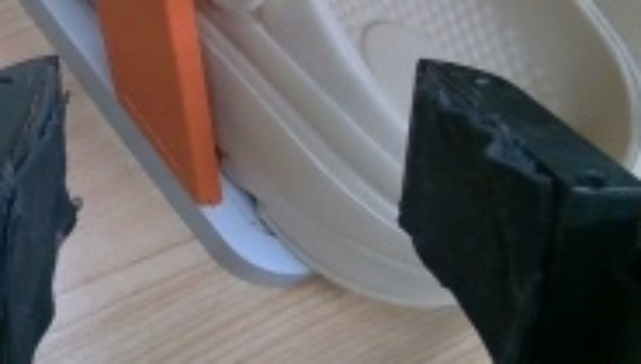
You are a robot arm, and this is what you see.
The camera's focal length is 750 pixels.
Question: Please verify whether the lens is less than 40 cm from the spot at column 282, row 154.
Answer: Yes.

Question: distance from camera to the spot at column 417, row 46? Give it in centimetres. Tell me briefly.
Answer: Approximately 19.9 cm.

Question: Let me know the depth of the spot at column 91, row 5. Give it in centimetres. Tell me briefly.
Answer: About 20.1 cm from the camera.

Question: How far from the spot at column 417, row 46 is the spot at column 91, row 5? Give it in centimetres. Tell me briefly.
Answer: 8.9 cm

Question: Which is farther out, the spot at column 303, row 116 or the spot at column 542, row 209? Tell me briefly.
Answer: The spot at column 303, row 116, by depth.

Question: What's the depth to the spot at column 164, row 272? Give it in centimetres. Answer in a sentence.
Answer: The camera is 19.4 cm from the spot at column 164, row 272.

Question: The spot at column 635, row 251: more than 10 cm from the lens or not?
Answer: No.

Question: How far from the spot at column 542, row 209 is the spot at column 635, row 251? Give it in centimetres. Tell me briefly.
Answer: Around 1.0 cm, point to point.

